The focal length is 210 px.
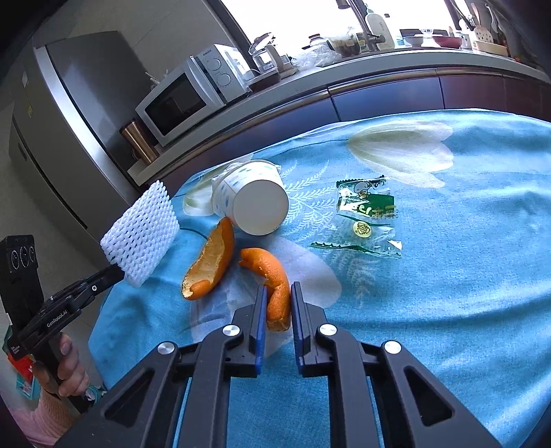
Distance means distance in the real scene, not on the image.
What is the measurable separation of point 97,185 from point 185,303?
784 mm

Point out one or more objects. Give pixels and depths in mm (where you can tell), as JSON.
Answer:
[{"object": "blue-clothed counter", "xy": [464, 310]}, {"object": "curled orange peel", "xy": [271, 275], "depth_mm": 127}, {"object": "tipped paper cup", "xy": [253, 200], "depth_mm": 176}, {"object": "bench", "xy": [464, 293]}, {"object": "see-through green wrapper", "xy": [366, 216]}]

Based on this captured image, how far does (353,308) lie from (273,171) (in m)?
0.15

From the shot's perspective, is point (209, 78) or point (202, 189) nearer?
point (202, 189)

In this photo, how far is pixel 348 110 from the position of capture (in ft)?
1.51

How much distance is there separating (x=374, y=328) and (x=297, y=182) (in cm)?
17.9

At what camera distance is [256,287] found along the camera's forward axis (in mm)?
164

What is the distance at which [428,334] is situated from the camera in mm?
83

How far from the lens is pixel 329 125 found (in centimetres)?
27.9

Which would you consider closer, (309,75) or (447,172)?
(447,172)

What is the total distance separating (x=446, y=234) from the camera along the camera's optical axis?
0.11 m

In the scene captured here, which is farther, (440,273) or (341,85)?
(341,85)

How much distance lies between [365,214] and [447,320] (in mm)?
90

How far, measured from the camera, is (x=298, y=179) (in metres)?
0.24

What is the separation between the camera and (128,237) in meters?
0.18

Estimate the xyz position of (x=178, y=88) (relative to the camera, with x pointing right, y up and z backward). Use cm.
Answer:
(-36.8, 56.0, -57.9)

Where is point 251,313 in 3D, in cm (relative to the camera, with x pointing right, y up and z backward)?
(-1.1, -3.4, -9.2)

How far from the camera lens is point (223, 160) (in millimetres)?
613
